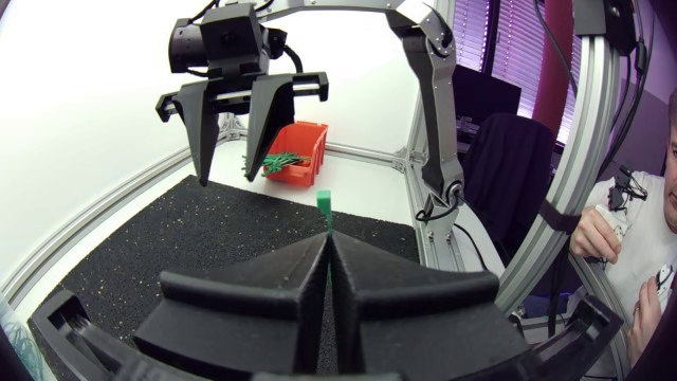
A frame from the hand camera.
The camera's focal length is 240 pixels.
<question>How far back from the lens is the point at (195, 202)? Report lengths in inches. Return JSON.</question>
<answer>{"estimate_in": 18.9}</answer>
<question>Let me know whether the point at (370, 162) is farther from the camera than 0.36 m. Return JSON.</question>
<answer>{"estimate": true}</answer>
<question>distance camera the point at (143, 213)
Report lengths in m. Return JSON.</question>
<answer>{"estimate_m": 0.405}</answer>
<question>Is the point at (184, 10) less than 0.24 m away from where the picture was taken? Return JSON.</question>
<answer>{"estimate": false}</answer>
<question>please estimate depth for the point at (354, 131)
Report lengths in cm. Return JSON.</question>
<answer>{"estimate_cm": 84.4}</answer>
